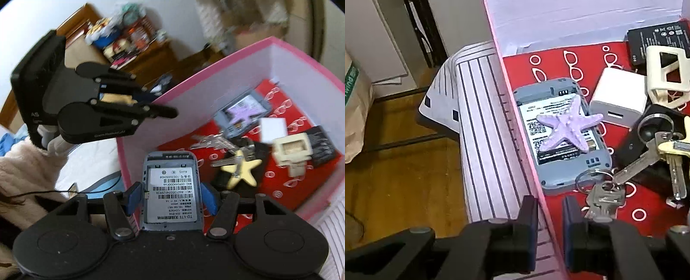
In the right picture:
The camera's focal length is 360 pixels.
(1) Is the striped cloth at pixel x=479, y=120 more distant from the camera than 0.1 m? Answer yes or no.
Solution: yes
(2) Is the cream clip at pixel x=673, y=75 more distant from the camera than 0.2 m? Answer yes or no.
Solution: yes
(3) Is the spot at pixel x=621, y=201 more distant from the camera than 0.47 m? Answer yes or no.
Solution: no
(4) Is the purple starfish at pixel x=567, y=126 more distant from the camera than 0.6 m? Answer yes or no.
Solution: no
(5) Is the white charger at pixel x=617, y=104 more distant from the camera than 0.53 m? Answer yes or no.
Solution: no
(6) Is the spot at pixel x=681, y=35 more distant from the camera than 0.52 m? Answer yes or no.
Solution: no
